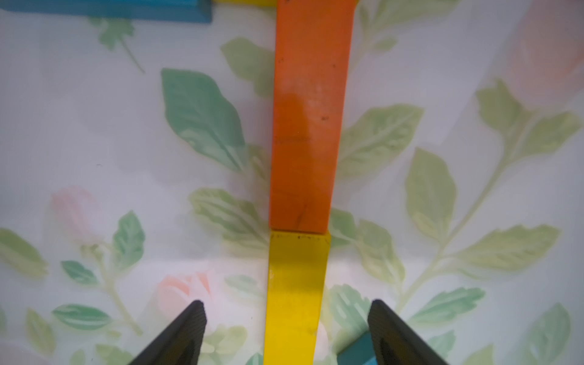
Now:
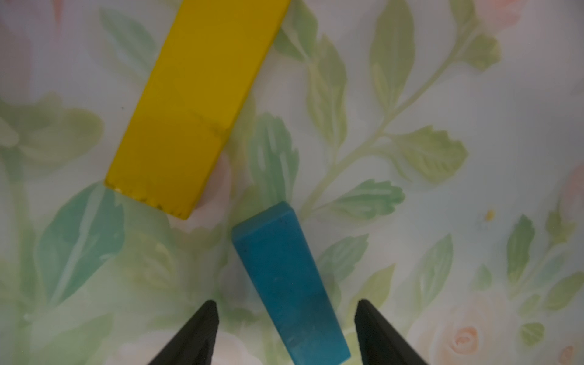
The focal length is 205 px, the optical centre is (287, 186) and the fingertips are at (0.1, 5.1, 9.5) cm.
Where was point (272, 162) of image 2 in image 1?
[350, 311]
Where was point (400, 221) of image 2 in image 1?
[488, 310]
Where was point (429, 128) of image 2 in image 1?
[495, 231]
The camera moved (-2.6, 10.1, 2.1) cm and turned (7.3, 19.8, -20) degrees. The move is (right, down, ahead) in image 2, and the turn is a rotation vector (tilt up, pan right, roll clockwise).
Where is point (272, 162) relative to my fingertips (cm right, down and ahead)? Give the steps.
Match in image 1: (350, 311)
Lens distortion: small
Corrected for the turn = (350, 311) rotated by (-7.3, -19.8, 20) degrees = (226, 351)
Shift in y = 351 − 162 = 189 px
Pixels from centre = 351 − 186 = 165 px
Depth = (focal length × move down − pixels from centre × move ahead) ÷ shift = (205 × 10.1 − 165 × 2.1) ÷ 189 = (2070.5 − 346.5) ÷ 189 = 1724 ÷ 189 = 9.1 cm
Right of the camera = (x − centre x) × depth ÷ focal length = (272 − 287) × 9.1 ÷ 205 = -0.7 cm
Down from the camera = (y − centre y) × depth ÷ focal length = (162 − 186) × 9.1 ÷ 205 = -1.1 cm
From the fingertips = (right, down, depth) − fingertips = (-0.7, -1.1, 9.1) − (0.1, 5.1, 9.5) = (-0.8, -6.2, -0.4) cm
Between the fingers? no
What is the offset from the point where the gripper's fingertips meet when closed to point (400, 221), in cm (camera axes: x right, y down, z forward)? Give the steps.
Match in image 1: (488, 310)
Lens distortion: small
Corrected for the turn = (488, 310) rotated by (-7.3, -19.8, 20) degrees = (346, 363)
Shift in y = 363 − 221 = 142 px
Pixels from centre = 363 − 186 = 177 px
Depth = (focal length × move down − pixels from centre × move ahead) ÷ shift = (205 × 10.1 − 177 × 2.1) ÷ 142 = (2070.5 − 371.7) ÷ 142 = 1698.8 ÷ 142 = 12.0 cm
Right of the camera = (x − centre x) × depth ÷ focal length = (400 − 287) × 12.0 ÷ 205 = 6.6 cm
Down from the camera = (y − centre y) × depth ÷ focal length = (221 − 186) × 12.0 ÷ 205 = 2.0 cm
From the fingertips = (right, down, depth) − fingertips = (6.6, 2.0, 12.0) − (0.1, 5.1, 9.5) = (6.5, -3.1, 2.5) cm
Between the fingers? no
